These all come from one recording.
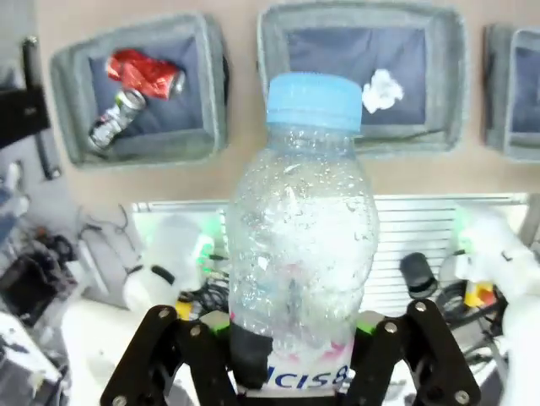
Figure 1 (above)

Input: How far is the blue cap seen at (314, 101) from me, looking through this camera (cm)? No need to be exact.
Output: 9 centimetres
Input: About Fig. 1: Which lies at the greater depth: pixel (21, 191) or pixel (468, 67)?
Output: pixel (21, 191)
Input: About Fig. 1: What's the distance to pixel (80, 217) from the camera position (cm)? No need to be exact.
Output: 174 centimetres
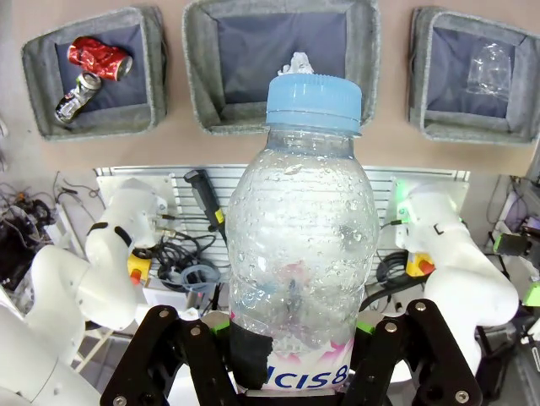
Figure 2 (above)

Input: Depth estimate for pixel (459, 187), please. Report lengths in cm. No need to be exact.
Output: 74 centimetres
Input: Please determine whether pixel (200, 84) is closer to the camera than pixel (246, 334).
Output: no
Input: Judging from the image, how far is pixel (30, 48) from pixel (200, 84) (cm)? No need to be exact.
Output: 37 centimetres
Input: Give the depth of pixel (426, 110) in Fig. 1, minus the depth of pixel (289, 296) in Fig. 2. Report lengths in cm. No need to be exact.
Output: 34 centimetres
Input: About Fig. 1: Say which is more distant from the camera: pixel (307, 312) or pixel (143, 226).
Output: pixel (143, 226)
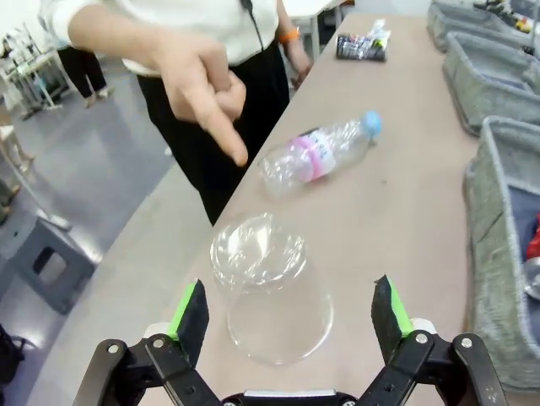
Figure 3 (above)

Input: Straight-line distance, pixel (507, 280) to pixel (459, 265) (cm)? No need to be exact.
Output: 9 centimetres
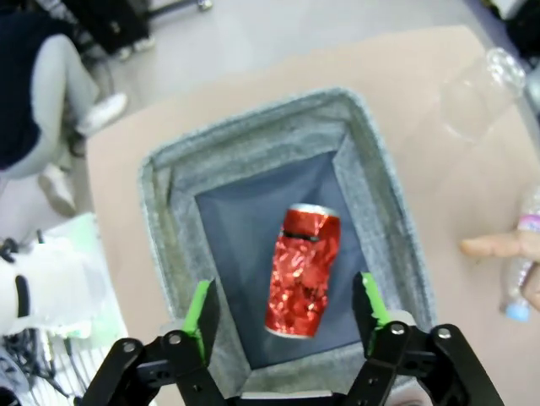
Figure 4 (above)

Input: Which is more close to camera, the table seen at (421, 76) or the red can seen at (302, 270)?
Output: the red can
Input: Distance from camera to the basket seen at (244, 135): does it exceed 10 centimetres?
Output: yes
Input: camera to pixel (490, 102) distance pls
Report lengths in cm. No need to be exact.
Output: 31 centimetres
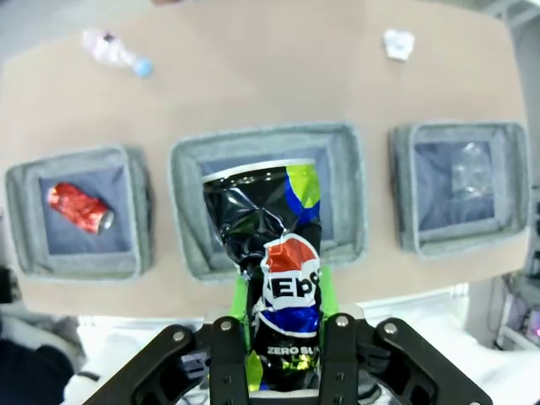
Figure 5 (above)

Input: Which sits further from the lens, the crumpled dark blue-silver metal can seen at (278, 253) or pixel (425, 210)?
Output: pixel (425, 210)
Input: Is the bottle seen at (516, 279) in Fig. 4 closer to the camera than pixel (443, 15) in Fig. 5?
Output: yes
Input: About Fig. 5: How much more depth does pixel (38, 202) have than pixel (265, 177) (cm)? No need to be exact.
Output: 38 centimetres
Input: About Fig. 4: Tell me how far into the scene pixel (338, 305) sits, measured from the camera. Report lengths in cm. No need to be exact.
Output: 31 centimetres
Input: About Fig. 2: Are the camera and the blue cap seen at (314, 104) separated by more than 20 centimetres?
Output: no
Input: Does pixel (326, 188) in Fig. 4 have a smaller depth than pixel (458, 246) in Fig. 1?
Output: yes
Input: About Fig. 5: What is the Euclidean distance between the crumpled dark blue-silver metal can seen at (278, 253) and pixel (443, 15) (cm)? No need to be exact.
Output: 67 centimetres
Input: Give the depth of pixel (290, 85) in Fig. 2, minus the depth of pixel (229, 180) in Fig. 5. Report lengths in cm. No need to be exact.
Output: -3 centimetres
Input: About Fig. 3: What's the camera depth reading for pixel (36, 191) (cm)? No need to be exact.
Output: 211 centimetres
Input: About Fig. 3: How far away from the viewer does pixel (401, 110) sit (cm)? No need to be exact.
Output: 44 centimetres
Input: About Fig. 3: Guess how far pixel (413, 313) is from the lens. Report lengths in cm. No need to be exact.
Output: 24 centimetres
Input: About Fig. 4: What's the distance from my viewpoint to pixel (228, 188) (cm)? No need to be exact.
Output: 34 centimetres
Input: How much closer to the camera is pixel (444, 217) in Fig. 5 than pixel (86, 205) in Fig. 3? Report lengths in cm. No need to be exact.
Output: 131 centimetres
